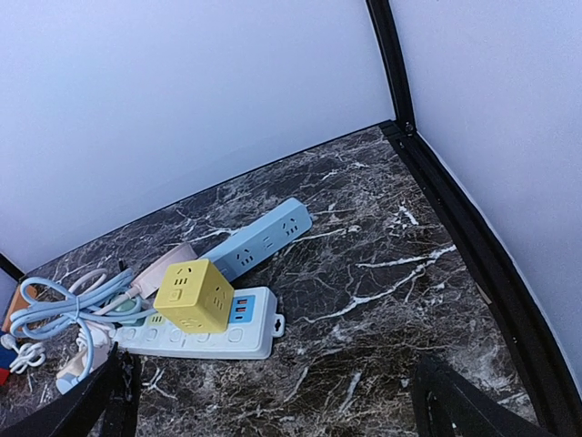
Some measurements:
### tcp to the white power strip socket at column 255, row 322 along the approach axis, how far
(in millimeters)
174 millimeters.

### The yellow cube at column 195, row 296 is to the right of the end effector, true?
No.

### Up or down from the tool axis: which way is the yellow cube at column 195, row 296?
In the tool frame, pointing straight at the yellow cube at column 195, row 296 requires the gripper to move down.

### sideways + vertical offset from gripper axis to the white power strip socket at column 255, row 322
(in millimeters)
It's 29 millimeters to the left and 145 millimeters down.

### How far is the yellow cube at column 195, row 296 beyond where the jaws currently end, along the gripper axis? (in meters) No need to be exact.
0.17 meters.

